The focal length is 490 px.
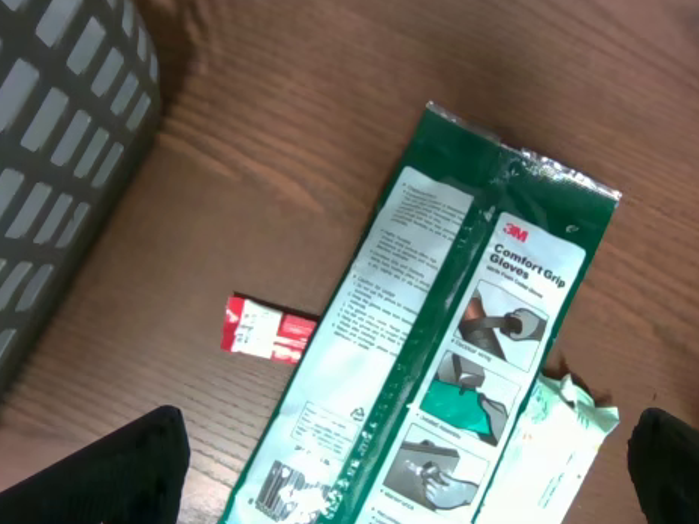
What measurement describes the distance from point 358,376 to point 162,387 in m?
0.121

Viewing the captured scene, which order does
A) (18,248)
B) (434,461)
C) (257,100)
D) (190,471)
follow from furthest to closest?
(257,100) > (190,471) > (434,461) > (18,248)

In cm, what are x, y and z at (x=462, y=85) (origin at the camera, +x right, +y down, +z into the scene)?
(8.0, -12.4, 33.8)

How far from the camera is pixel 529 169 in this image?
306mm

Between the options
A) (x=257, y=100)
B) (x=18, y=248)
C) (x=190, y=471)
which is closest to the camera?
(x=18, y=248)

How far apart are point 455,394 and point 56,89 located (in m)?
0.241

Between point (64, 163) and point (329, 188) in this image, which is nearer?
point (64, 163)

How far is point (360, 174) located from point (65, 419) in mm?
233

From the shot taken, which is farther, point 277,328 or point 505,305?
point 277,328

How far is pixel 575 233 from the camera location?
0.972 ft

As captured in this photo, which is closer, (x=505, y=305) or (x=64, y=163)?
(x=64, y=163)

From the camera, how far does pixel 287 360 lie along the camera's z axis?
310mm

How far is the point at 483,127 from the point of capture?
33.5 centimetres

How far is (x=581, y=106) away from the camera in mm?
337

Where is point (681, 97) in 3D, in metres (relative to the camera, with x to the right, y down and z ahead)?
(0.249, -0.124, 0.340)

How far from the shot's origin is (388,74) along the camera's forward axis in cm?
33.8

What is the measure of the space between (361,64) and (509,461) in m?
0.275

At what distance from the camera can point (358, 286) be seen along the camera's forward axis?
301 millimetres

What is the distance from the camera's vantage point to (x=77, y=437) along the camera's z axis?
12.21 inches

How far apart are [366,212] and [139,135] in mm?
140

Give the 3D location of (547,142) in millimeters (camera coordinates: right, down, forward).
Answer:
(140, -85, 334)

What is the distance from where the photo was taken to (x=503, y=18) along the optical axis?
34.5 centimetres

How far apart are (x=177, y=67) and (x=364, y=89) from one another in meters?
0.124
